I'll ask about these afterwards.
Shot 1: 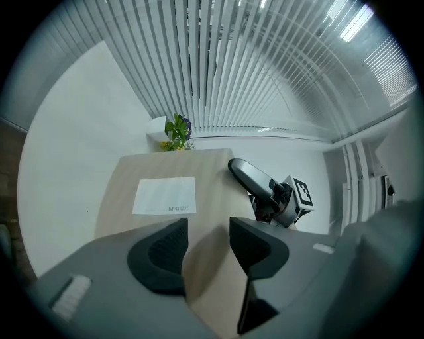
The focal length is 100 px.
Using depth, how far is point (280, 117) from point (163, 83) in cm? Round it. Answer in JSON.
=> {"estimate_cm": 55}
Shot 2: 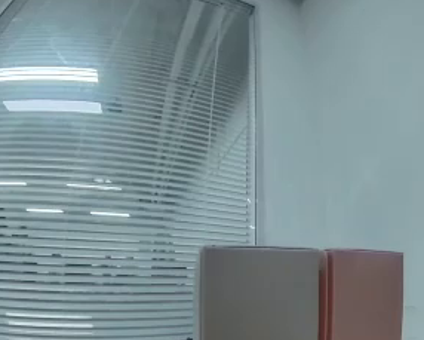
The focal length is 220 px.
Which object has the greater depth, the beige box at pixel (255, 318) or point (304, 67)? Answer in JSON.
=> {"estimate": "point (304, 67)"}
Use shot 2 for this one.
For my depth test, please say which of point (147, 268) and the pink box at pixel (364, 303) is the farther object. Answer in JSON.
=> {"estimate": "point (147, 268)"}
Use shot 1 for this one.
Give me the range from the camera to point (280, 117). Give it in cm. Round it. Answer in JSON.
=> {"estimate_cm": 45}
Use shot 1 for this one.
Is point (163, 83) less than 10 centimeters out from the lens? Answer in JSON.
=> {"estimate": false}
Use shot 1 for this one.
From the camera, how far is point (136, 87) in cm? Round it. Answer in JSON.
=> {"estimate_cm": 20}
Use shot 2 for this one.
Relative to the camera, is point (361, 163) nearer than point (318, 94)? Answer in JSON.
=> {"estimate": true}
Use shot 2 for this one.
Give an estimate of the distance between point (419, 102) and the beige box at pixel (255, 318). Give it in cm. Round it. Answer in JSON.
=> {"estimate_cm": 76}
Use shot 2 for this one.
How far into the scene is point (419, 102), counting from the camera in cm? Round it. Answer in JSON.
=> {"estimate_cm": 51}
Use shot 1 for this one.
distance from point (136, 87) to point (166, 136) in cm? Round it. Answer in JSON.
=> {"estimate_cm": 18}
